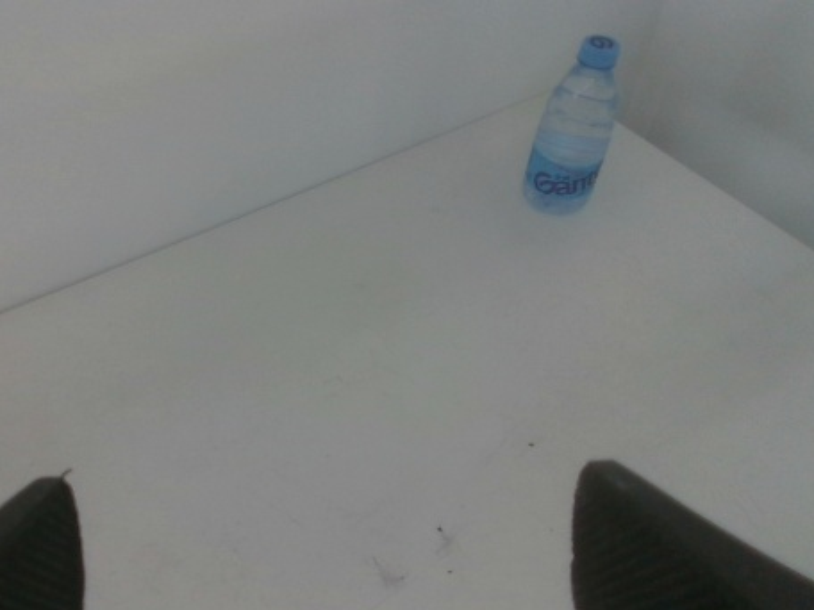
### What's your best estimate of how long the bottle at x=572, y=140 is?
16.0 cm or so.

### Give your best guess for how wide the bottle at x=572, y=140 is.
About 5.7 cm.

### Depth of the bottle at x=572, y=140 from the viewer?
About 69.9 cm.

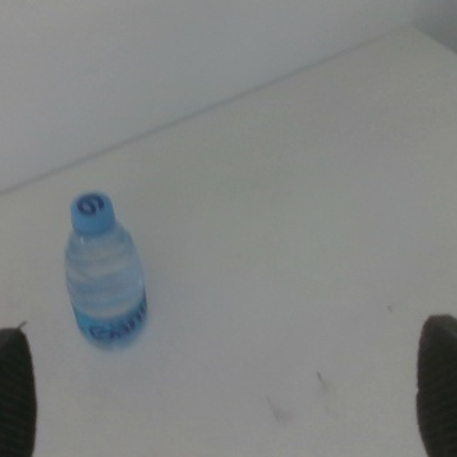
### Depth of the bottle at x=103, y=268 from the viewer?
About 47.4 cm.

